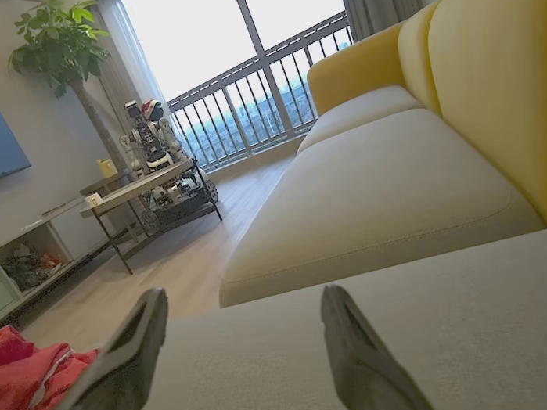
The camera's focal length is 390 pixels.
Query: Tell me the distance between the camera and the spot at (333, 237).
A. 0.70m
B. 0.08m
C. 0.33m
D. 0.16m
Result: A
Query: How far is the spot at (217, 224) from the spot at (228, 217)?
A. 0.19m
B. 0.09m
Result: B
Query: Distance from camera: which is greater, the spot at (217, 224) or the spot at (523, 118)?
A. the spot at (217, 224)
B. the spot at (523, 118)
Result: A
Query: Say the depth of the spot at (397, 314).
A. 0.72m
B. 0.19m
C. 0.37m
Result: C
Query: depth from camera for the spot at (324, 142)
A. 0.73m
B. 1.58m
Result: B
Query: How far is the spot at (523, 118) away from the spot at (333, 237)?
A. 0.33m
B. 0.21m
Result: A
Query: Which lies at a shorter distance from the camera: the spot at (228, 217) or the spot at (219, 88)?
A. the spot at (228, 217)
B. the spot at (219, 88)
Result: A
Query: What is the Euclidean distance between the spot at (397, 314) and the spot at (219, 88)?
A. 4.04m
B. 7.90m
Result: A
